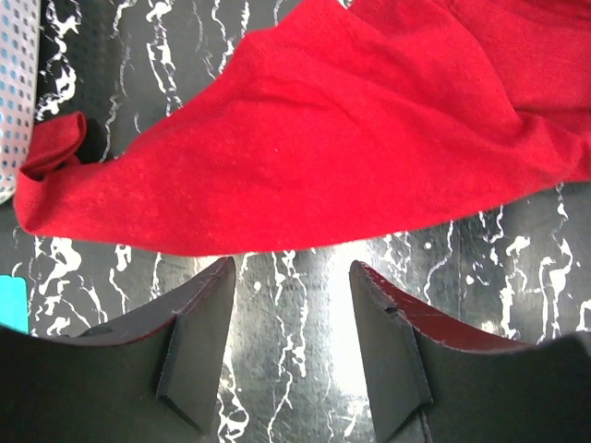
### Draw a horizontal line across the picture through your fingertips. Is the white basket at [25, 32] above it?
Yes.

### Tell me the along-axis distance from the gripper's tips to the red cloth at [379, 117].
Roughly 16.2 centimeters.

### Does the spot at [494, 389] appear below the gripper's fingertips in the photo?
Yes.

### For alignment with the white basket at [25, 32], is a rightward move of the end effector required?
No

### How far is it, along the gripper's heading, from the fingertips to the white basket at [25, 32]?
About 20.9 centimeters, forward only.

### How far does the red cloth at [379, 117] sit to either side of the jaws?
I'd say 6.5 centimeters right.

